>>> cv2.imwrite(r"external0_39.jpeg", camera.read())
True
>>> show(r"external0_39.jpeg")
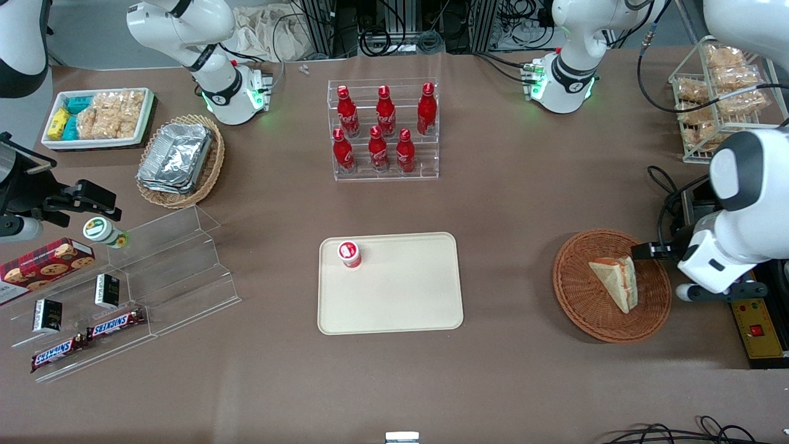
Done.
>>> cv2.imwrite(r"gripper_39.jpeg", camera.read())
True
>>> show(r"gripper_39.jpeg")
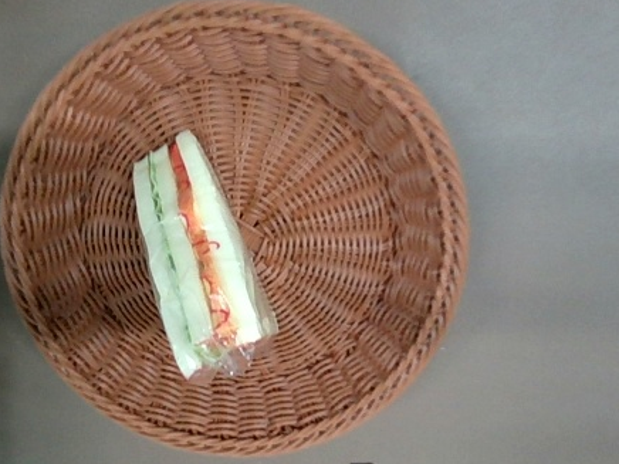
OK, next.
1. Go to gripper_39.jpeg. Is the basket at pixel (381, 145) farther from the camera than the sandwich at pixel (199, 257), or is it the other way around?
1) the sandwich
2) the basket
2
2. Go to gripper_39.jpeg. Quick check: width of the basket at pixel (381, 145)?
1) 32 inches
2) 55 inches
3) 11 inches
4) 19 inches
3
